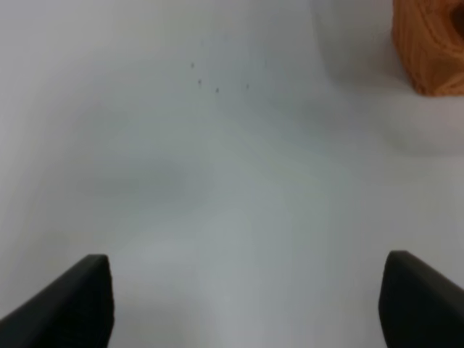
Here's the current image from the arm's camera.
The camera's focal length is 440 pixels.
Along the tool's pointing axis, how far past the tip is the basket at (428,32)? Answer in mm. 319 mm.
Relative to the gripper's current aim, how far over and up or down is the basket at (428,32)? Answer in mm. 173 mm to the right / 38 mm up.
